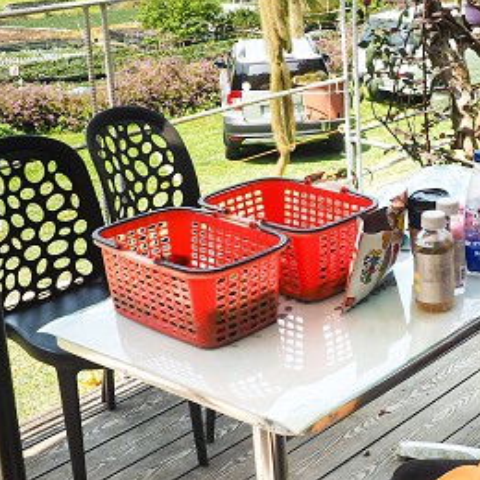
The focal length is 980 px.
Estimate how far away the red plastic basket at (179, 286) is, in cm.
179.4
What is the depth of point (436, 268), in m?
1.802
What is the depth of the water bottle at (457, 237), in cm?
197.7
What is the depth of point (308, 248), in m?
2.066
